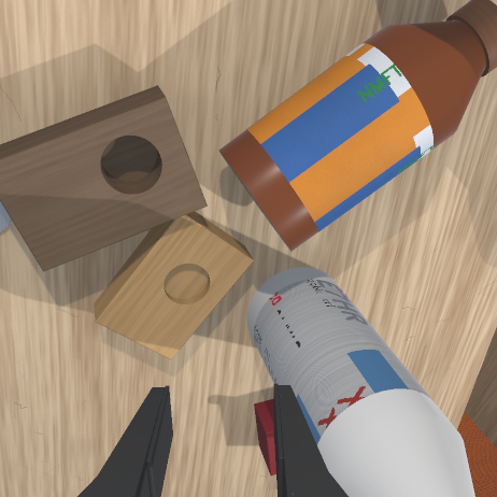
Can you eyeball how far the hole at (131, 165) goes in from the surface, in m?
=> 0.018m
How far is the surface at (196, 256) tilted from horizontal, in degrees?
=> 0 deg
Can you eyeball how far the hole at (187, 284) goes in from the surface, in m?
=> 0.005m
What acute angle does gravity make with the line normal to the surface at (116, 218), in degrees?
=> 0 deg
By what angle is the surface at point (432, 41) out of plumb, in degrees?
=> 34 deg
